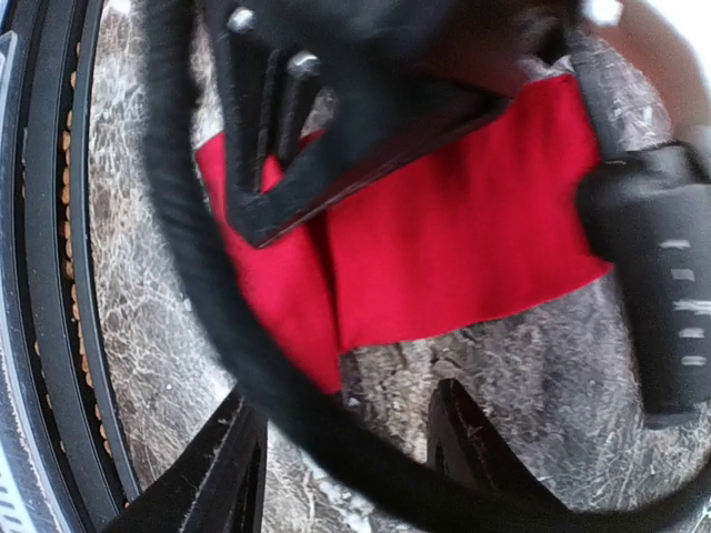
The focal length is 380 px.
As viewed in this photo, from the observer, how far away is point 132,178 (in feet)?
0.431

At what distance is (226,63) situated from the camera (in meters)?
0.077

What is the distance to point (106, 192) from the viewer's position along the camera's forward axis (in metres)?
0.131

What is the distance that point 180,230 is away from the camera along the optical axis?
0.429ft

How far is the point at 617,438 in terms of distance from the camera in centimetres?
13.7

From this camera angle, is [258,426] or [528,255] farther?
[528,255]

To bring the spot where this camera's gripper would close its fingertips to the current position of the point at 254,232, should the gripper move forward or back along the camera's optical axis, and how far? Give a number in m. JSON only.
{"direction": "forward", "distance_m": 0.024}

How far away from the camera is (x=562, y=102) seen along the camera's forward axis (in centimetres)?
12.2

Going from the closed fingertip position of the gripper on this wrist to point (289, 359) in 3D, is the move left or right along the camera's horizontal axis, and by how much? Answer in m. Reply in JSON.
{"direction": "left", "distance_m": 0.019}

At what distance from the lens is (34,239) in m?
0.130

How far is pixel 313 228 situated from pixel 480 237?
5.8 centimetres

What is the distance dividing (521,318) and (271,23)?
129 millimetres

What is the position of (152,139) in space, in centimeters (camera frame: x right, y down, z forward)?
(-7.5, -5.1, 13.1)

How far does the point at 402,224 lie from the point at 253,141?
0.185ft

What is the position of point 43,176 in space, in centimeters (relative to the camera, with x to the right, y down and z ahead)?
(-13.4, -4.1, 13.0)

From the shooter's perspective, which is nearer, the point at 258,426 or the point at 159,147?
the point at 258,426

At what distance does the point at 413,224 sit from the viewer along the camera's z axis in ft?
0.411

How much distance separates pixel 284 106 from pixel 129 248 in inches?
3.33

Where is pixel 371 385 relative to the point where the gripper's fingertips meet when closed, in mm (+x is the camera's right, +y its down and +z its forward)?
(9, 13, 54)

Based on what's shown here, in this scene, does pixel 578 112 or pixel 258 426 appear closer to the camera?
pixel 258 426

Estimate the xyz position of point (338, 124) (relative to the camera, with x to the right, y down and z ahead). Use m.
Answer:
(-0.001, -0.026, 0.065)

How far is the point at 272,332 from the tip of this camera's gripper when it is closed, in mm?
47

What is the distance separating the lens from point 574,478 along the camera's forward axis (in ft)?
0.450

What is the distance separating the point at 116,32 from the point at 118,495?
0.706 ft

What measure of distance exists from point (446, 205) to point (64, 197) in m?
0.158
